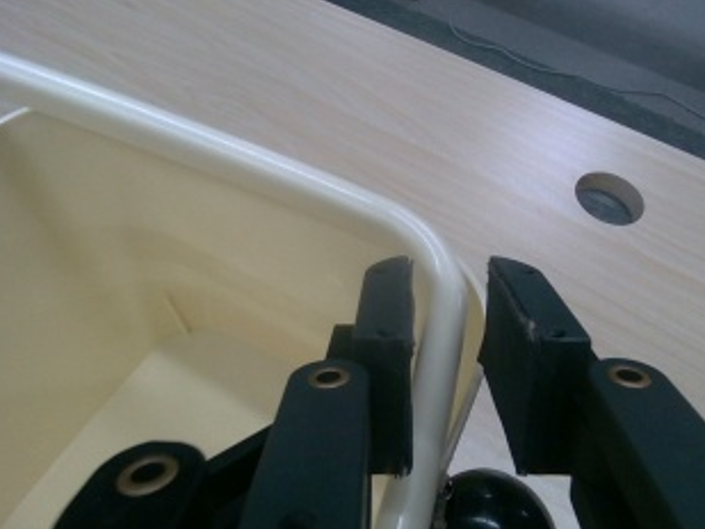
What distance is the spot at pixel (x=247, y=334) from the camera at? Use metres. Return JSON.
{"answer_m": 0.272}

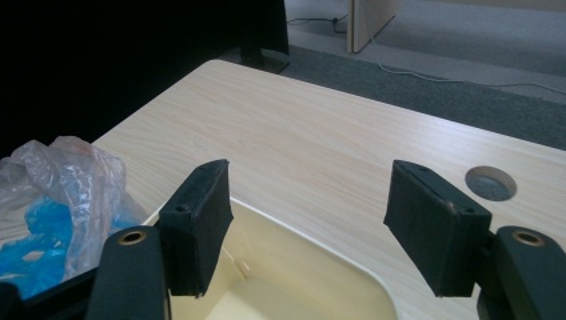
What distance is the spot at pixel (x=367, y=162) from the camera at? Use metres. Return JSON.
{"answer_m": 0.370}

